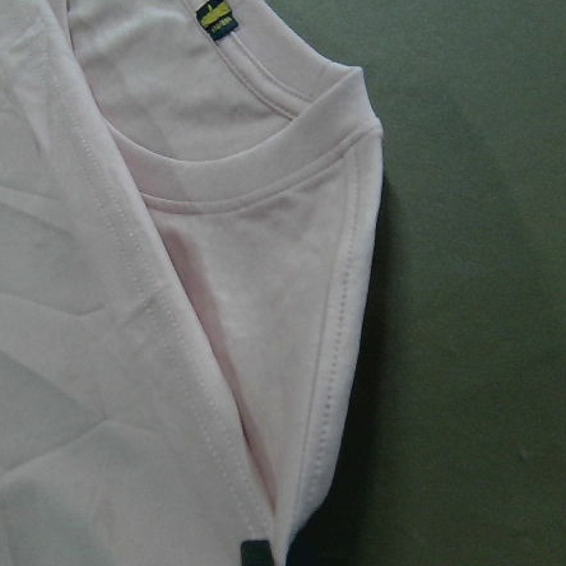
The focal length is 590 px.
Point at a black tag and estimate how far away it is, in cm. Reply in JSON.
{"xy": [216, 17], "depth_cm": 22.7}
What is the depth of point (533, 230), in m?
0.186
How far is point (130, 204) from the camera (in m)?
0.219
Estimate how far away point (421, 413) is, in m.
0.190
